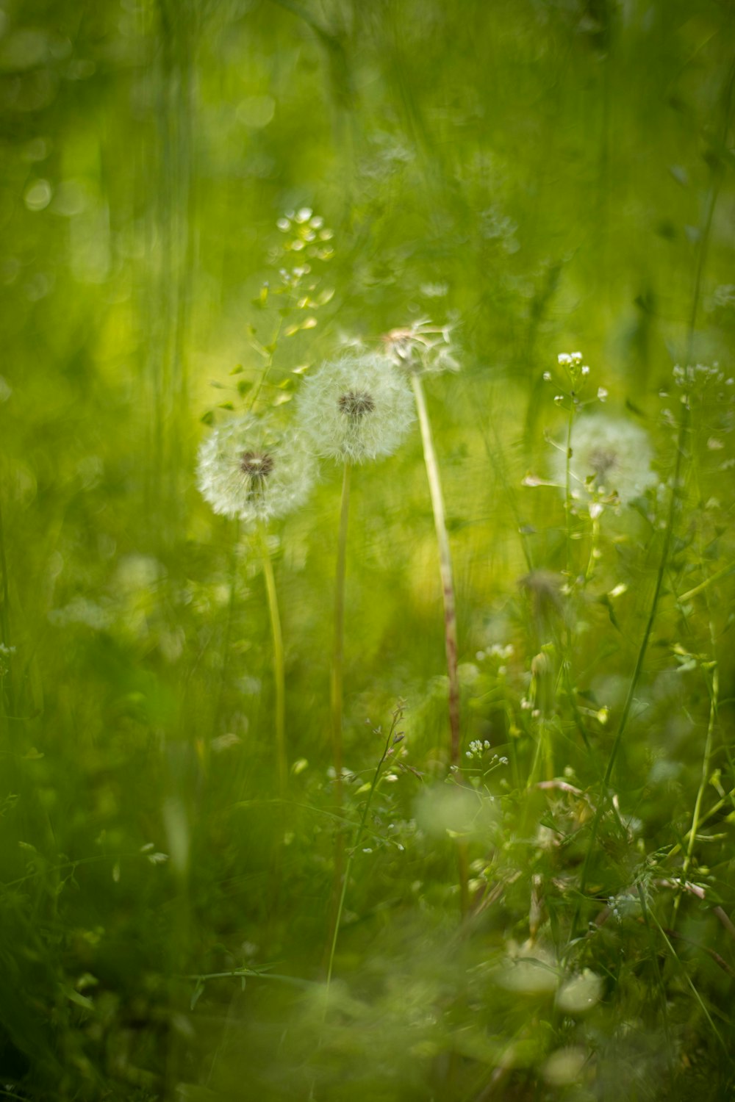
Question: Estimate the distance from the camera to the thin plant stem near x=446, y=614.
Options: 34.5 cm | 24.1 cm | 16.8 cm
Answer: 34.5 cm

Question: Estimate the distance from the camera to the dandelion seed near x=253, y=469.
Options: 13.5 cm | 64.5 cm | 38.3 cm | 22.7 cm
Answer: 38.3 cm

Question: Estimate the distance from the camera to the spot at x=576, y=204.
Options: 100.5 cm | 70.8 cm | 142.6 cm | 49.9 cm
Answer: 49.9 cm

Question: Estimate the distance from the camera to the spot at x=167, y=703.
Options: 16.6 cm | 24.2 cm | 35.3 cm
Answer: 35.3 cm

Question: Estimate the distance from the camera to the spot at x=317, y=442.
Options: 37.5 cm | 69.0 cm
Answer: 37.5 cm

Question: Estimate the distance from the camera to the spot at x=153, y=879.
Options: 36.4 cm | 79.0 cm | 16.8 cm | 171.4 cm
Answer: 36.4 cm

Question: Judging from the image, how far is the spot at x=153, y=879 from the dandelion seed near x=253, y=469?
Options: 16.1 cm | 32.4 cm | 3.9 cm | 8.0 cm
Answer: 16.1 cm

